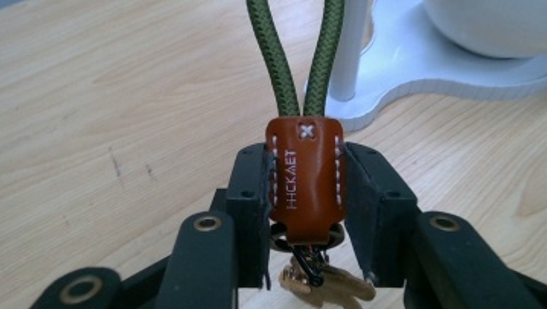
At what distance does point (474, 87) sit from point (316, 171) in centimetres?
21.8

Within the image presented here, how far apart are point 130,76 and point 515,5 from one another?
0.29 m

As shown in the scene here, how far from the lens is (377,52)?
0.27 metres

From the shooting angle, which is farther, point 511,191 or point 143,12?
point 143,12

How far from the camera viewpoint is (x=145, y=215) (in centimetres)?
21.9

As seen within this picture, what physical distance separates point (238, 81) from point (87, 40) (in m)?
0.17

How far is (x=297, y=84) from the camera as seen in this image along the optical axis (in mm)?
274

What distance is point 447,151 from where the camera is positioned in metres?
0.23

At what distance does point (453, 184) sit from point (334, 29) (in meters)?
0.17

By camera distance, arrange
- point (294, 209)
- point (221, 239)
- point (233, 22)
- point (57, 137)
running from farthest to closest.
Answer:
point (233, 22)
point (57, 137)
point (294, 209)
point (221, 239)

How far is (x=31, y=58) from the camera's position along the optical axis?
0.31 metres

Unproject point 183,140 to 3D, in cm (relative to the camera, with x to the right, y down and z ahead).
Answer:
(-6.8, -1.0, 25.1)

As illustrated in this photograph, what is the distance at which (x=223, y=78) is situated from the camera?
28.3 centimetres

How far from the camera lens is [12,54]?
12.54 inches

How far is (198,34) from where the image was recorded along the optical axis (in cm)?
31.7

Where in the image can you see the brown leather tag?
(303, 177)

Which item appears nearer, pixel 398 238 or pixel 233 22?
pixel 398 238

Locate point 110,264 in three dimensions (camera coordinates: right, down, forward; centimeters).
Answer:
(-10.1, 6.8, 20.3)
